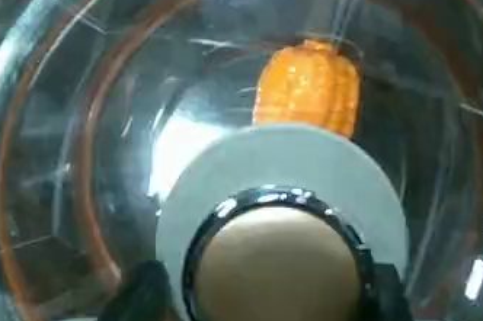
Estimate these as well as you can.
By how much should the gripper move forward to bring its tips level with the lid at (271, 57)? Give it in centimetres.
approximately 5.5 cm
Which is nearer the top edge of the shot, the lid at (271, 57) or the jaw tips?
the lid at (271, 57)
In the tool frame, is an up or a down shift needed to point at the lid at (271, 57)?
up
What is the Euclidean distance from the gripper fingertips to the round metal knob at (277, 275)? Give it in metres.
approximately 0.025 m
